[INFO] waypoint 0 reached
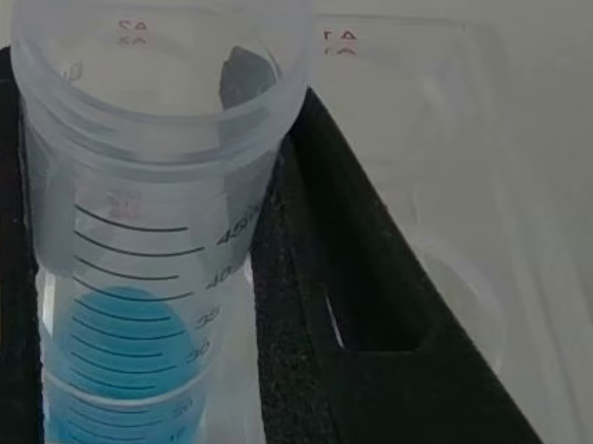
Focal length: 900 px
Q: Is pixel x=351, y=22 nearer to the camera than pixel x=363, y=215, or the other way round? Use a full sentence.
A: Comparing pixel x=363, y=215 and pixel x=351, y=22, the smaller distance from the camera belongs to pixel x=363, y=215.
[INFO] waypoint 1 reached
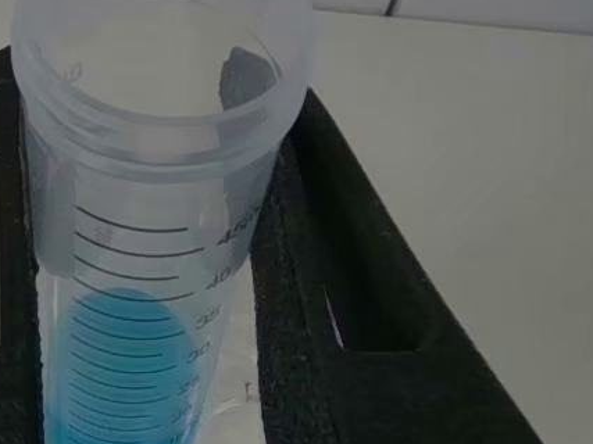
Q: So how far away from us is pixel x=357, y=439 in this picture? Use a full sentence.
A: From the viewpoint of this photo, pixel x=357, y=439 is 7.6 centimeters away.
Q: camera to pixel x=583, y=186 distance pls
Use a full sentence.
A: The scene depth at pixel x=583, y=186 is 39.0 centimeters.
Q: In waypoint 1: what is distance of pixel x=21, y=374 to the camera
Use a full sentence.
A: Pixel x=21, y=374 appears at a camera distance of 7.6 centimeters.
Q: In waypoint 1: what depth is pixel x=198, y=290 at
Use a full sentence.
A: Measured from the camera, pixel x=198, y=290 is 11.9 centimeters away.
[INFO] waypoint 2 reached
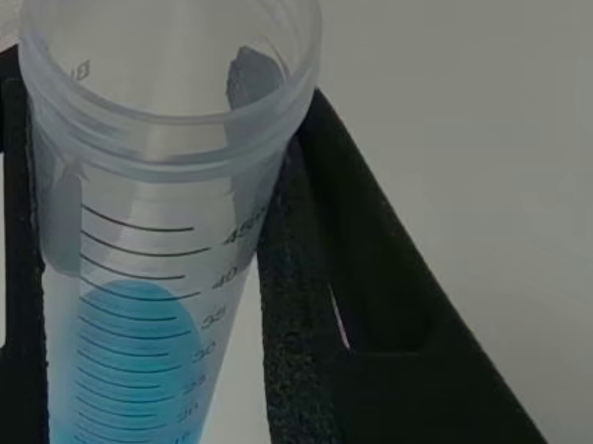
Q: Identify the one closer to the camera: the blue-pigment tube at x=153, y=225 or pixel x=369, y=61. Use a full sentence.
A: The blue-pigment tube at x=153, y=225 and pixel x=369, y=61 differ in depth, and the closer of them is the blue-pigment tube at x=153, y=225.
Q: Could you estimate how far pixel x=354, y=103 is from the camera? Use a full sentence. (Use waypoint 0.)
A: Looking through the camera, pixel x=354, y=103 is about 25.9 centimeters away.
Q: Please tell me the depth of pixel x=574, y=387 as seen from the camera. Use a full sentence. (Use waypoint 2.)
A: The z-distance from the camera to pixel x=574, y=387 is 33.6 centimeters.
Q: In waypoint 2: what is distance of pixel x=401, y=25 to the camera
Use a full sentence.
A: Pixel x=401, y=25 appears at a camera distance of 38.2 centimeters.
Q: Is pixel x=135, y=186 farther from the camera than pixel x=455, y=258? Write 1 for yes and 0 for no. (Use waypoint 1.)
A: 0
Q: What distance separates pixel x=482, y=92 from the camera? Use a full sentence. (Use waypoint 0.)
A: The camera sees pixel x=482, y=92 at a depth of 27.0 centimeters.
